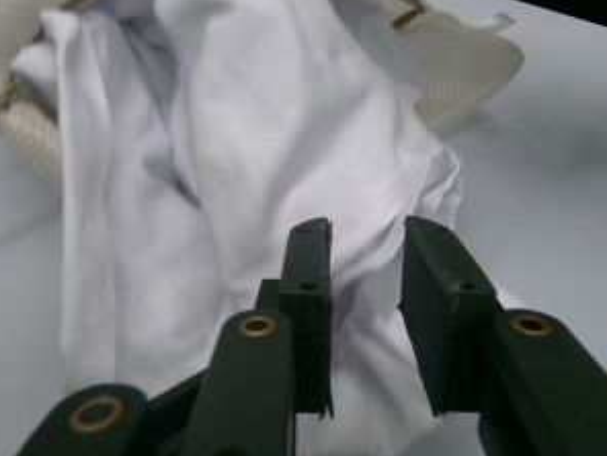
Relative to the camera, the point at x=240, y=68 sits at a depth of 15.6 cm.
The distance from the point at x=431, y=231 to the point at x=249, y=319 is 4.6 cm.
Measured in 3D, the distance from the point at x=308, y=333 to the point at x=1, y=190 is 21.5 cm.
The range from the camera to the point at x=308, y=333 is 7.6 cm.
From the camera's viewpoint, the closer of the point at x=431, y=231 and the point at x=491, y=81 is the point at x=431, y=231.
The point at x=1, y=190 sits 22.5 cm from the camera.
